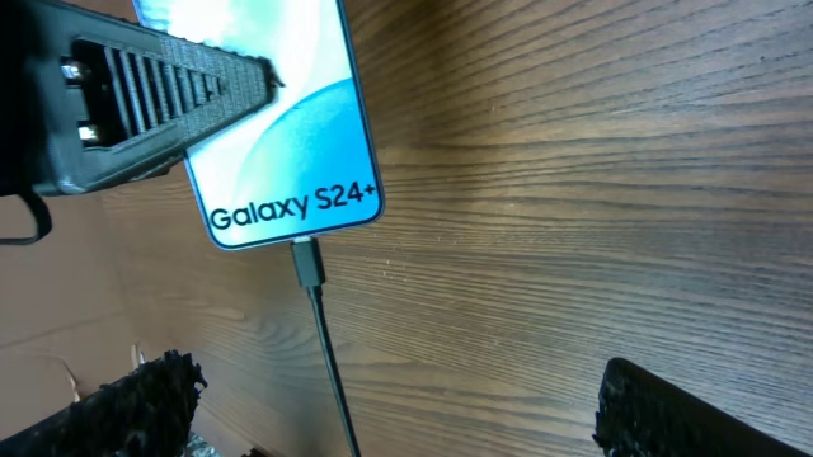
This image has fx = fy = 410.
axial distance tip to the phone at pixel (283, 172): 83 millimetres
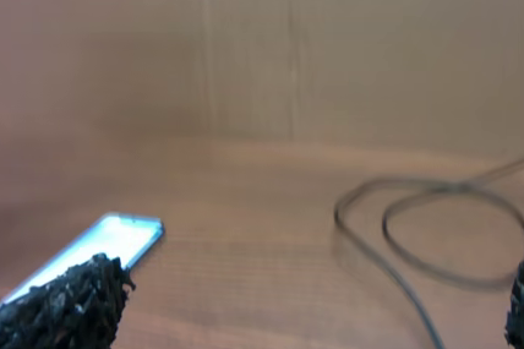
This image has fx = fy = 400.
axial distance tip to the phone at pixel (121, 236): 256 millimetres
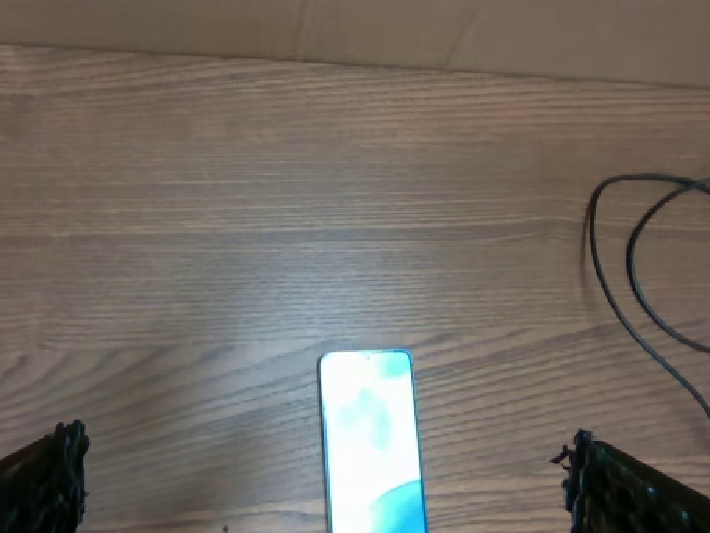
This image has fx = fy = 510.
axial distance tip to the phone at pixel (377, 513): 193 millimetres
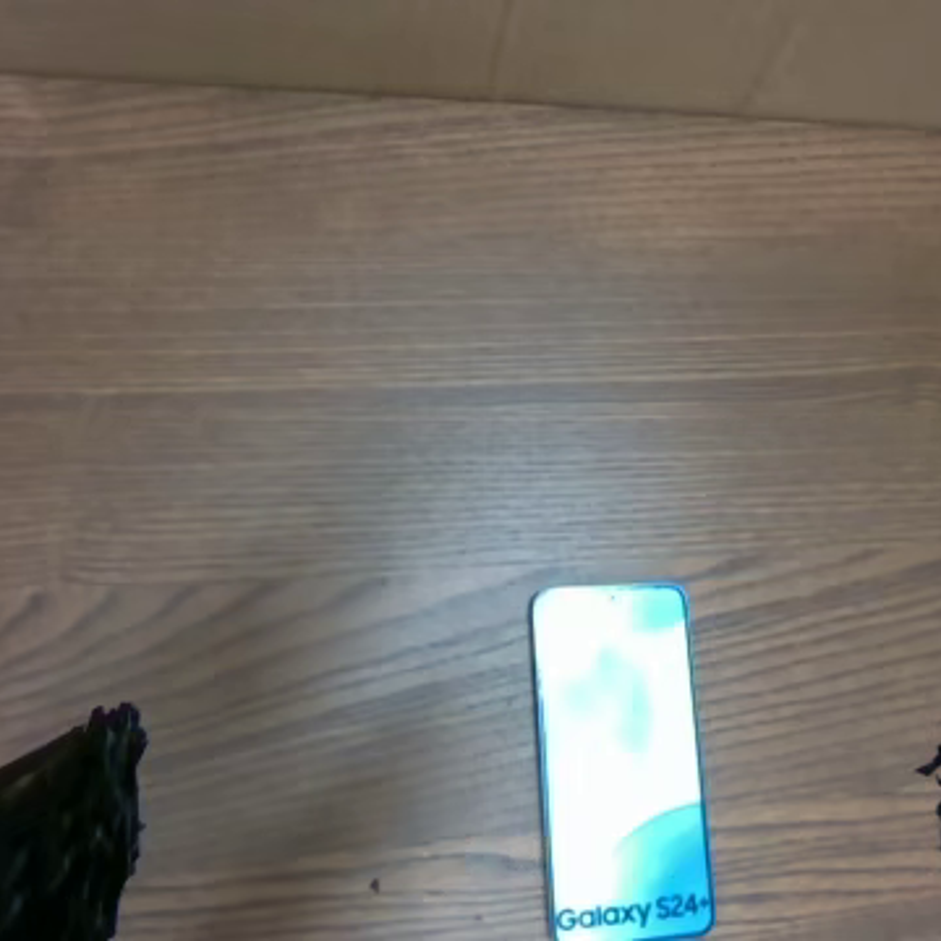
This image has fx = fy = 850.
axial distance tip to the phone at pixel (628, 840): 198 millimetres
